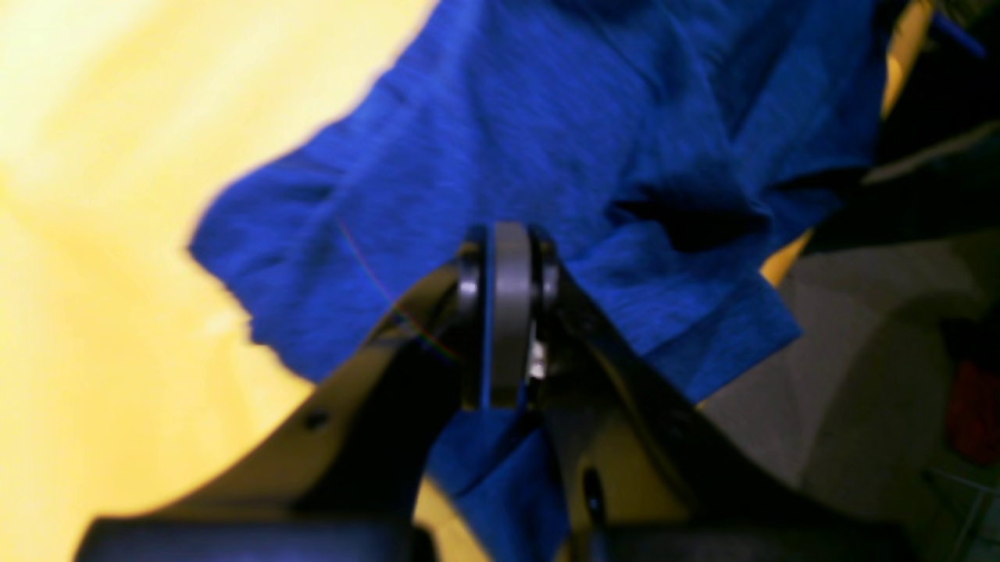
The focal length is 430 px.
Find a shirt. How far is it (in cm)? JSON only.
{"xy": [563, 155], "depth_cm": 15.2}
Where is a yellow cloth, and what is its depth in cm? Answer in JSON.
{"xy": [101, 235], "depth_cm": 14.7}
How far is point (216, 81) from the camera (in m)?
0.16
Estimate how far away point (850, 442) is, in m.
1.08
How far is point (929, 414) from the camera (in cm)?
112.9
